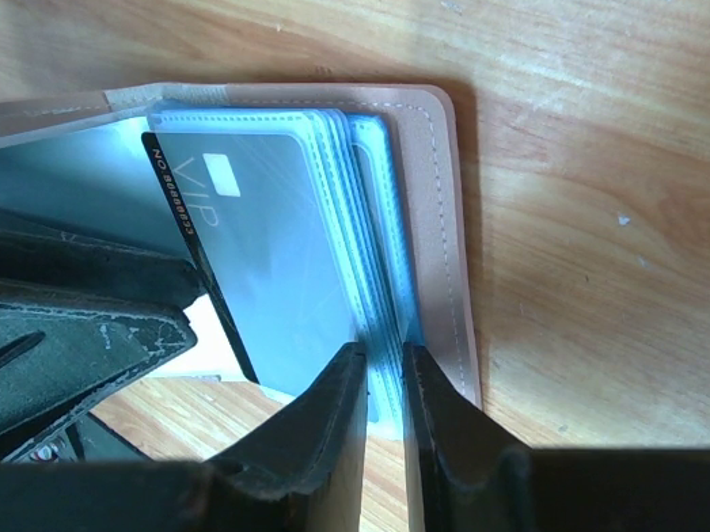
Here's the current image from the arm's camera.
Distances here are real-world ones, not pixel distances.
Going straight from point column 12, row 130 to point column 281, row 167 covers 0.096 metres.
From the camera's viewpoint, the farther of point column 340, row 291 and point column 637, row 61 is point column 340, row 291.
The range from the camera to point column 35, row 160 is 0.162 metres.
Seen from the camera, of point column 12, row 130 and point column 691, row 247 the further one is point column 12, row 130.
